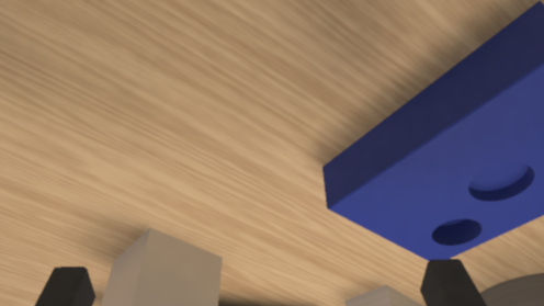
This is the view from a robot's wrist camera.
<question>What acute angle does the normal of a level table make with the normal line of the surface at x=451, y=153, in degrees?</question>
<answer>Around 0 deg.</answer>
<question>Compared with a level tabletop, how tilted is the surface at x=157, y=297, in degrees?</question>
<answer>Around 90 deg.</answer>
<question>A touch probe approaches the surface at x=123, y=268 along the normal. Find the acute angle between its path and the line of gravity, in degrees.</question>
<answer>Around 90 deg.</answer>
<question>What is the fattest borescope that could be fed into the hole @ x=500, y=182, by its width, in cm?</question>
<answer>Around 2 centimeters.</answer>
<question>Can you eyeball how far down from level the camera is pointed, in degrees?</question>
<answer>Around 44 deg.</answer>
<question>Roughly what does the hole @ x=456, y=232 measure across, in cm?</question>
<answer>Around 2 centimeters.</answer>
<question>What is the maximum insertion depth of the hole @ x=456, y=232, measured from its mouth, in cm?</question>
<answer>Around 1 centimeter.</answer>
